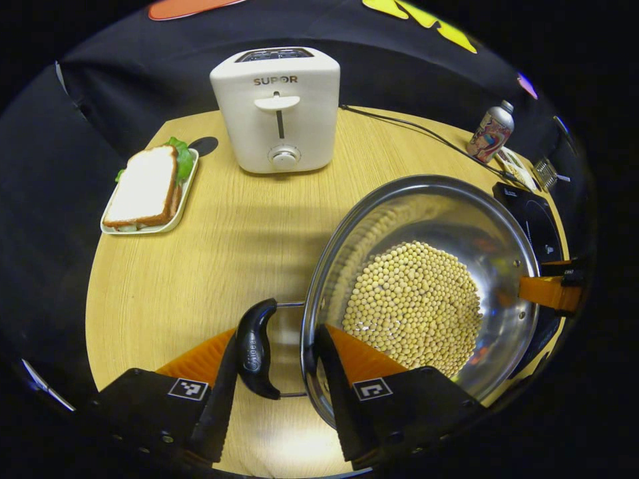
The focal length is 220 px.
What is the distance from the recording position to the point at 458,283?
190 mm

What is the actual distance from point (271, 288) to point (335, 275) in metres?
0.062

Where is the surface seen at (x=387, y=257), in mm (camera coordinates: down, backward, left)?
(19, -197, -65)

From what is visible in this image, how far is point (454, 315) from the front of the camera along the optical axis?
0.172m

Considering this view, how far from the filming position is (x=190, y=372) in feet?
0.223

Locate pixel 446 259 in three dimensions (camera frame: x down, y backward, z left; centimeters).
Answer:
(2.3, -20.3, -14.1)

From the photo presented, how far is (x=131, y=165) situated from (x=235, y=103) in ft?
0.598

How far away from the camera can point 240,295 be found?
0.174 meters

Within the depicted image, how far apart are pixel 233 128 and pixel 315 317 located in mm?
199

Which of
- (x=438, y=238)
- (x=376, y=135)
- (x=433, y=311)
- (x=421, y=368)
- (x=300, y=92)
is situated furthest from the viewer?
(x=376, y=135)

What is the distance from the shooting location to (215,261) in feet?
0.606

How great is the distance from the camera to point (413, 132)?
32.4 centimetres

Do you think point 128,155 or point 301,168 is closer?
point 301,168

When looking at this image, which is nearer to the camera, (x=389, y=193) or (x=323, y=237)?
(x=389, y=193)

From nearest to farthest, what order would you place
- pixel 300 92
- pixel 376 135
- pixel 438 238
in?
pixel 300 92 → pixel 438 238 → pixel 376 135

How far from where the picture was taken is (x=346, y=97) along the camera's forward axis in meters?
0.367

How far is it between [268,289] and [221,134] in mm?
284

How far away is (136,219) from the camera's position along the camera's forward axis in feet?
0.523

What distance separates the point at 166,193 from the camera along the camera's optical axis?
175 mm

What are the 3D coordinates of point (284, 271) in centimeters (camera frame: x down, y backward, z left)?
(3.3, -18.9, 3.1)

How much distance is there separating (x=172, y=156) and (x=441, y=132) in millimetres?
489

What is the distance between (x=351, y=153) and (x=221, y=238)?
213 millimetres

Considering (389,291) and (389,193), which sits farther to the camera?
(389,291)
